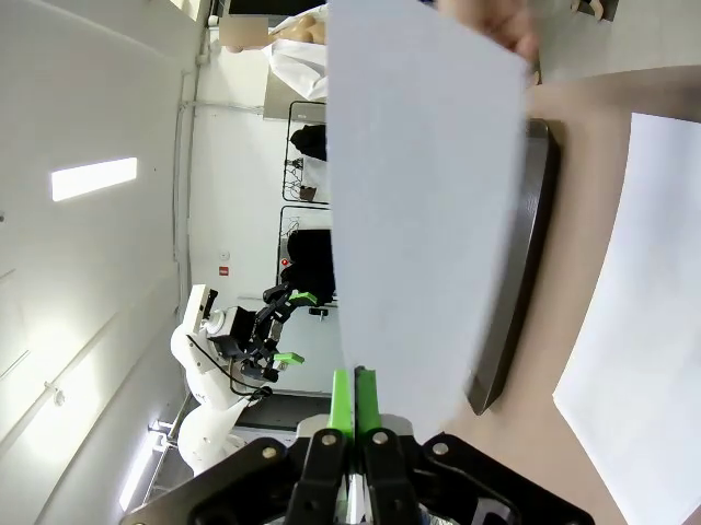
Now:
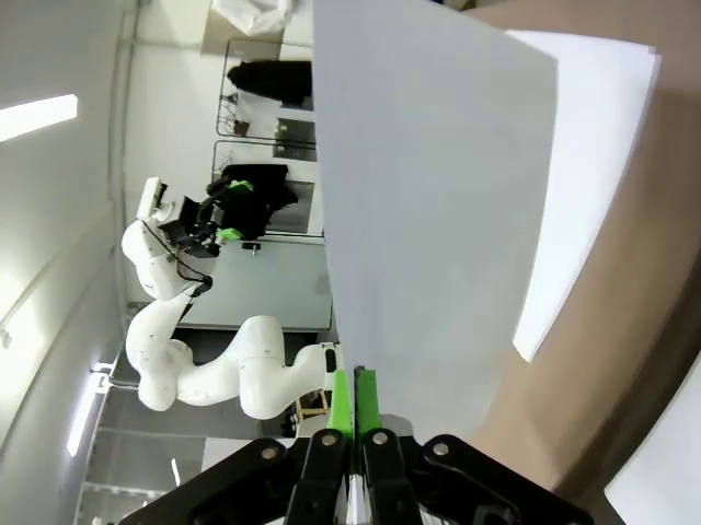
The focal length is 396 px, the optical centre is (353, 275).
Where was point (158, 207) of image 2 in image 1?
[206, 318]
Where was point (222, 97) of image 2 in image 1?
[287, 162]
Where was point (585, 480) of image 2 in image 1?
out of view
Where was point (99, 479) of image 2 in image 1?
out of view
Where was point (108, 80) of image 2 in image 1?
[171, 141]
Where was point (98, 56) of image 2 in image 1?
[158, 117]
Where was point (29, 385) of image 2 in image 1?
[81, 442]
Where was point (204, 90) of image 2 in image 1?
[268, 154]
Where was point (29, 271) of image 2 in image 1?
[86, 331]
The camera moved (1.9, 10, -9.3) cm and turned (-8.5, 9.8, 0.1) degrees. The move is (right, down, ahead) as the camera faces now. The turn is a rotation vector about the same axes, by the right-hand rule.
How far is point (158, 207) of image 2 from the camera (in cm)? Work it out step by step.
Same point in image 1: (206, 318)
Lens distortion: too large to triangulate
Depth ≈ 62.5 cm
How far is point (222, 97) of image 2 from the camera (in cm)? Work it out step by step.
Same point in image 1: (287, 162)
Lens distortion: too large to triangulate
Depth ≈ 378.1 cm
